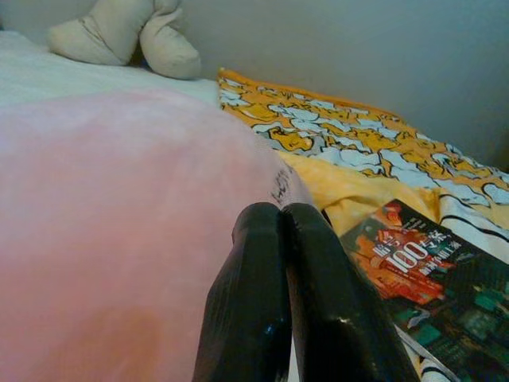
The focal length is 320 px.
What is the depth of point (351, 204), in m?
0.418
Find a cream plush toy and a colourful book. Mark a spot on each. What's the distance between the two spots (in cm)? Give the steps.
Cream plush toy: pixel (103, 37), depth ≈ 101.2 cm
Colourful book: pixel (442, 288), depth ≈ 31.9 cm
Difference in the image plane ≈ 88.9 cm
Depth difference = 101.2 − 31.9 = 69.3 cm
Total distance = √(difference in the image plane² + depth difference²) = √(88.9² + 69.3²) = 112.7 cm
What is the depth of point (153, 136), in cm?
21.8
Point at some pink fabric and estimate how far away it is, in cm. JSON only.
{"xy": [126, 187], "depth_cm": 17.0}
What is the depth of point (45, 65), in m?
0.867
